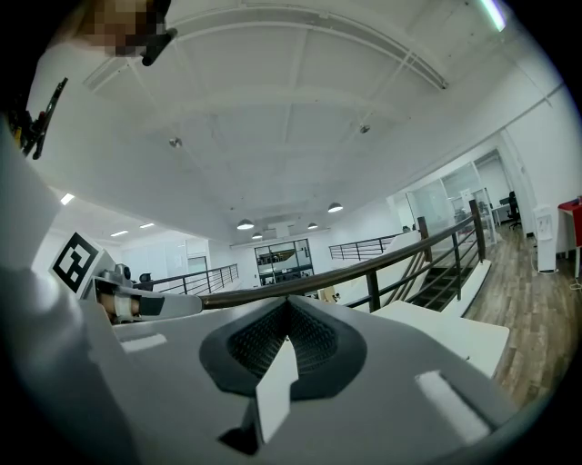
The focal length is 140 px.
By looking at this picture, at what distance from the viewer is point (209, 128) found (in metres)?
2.007

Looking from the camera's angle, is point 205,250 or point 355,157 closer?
point 355,157

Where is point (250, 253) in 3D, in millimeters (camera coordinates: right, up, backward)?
(-2351, -1445, -7757)

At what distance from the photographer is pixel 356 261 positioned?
604.3 centimetres

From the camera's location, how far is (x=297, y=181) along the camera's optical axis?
4.655 m

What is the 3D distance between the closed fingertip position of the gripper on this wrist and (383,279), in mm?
3052

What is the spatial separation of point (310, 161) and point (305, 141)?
819 mm

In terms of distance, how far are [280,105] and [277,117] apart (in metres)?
0.268

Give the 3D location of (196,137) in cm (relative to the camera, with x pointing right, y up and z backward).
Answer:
(-186.6, 182.6, -210.5)

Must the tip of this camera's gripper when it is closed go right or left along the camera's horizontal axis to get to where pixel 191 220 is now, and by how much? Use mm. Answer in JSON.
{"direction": "left", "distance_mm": 2889}

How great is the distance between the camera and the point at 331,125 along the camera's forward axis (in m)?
2.594

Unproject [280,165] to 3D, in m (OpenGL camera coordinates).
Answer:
(-0.294, 1.832, -3.731)

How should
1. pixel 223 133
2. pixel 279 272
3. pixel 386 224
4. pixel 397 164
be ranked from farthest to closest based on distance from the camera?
pixel 279 272 → pixel 386 224 → pixel 397 164 → pixel 223 133

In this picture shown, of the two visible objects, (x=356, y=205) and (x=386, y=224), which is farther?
(x=356, y=205)

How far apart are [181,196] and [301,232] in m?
6.325

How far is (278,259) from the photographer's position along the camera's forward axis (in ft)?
26.193

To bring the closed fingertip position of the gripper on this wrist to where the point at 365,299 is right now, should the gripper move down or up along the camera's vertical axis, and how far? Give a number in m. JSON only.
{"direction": "down", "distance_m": 0.389}

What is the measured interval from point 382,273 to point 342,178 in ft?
12.653

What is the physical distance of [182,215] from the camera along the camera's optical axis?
10.126ft

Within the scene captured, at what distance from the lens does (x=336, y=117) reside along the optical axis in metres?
2.361

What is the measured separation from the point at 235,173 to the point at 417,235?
17.082 ft

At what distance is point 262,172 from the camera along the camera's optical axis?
383.1 cm

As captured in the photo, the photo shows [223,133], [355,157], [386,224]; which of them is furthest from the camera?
[386,224]

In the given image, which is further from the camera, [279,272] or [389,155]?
[279,272]

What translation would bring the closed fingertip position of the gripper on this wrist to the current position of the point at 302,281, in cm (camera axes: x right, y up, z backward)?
(6.9, -23.0, -59.6)

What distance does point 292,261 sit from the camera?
8.097m

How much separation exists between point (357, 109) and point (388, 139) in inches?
63.36
